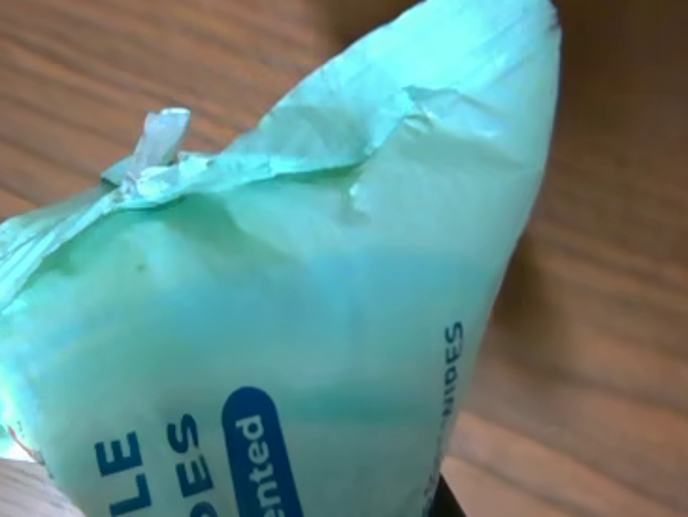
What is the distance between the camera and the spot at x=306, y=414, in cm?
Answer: Roughly 6.7 cm
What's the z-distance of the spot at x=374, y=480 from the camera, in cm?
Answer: Roughly 6.7 cm
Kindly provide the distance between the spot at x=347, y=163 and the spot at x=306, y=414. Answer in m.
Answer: Roughly 0.033 m
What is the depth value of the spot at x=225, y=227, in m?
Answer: Roughly 0.075 m
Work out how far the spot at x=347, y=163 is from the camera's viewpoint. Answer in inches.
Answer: Roughly 3.2 in
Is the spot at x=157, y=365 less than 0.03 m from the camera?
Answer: No
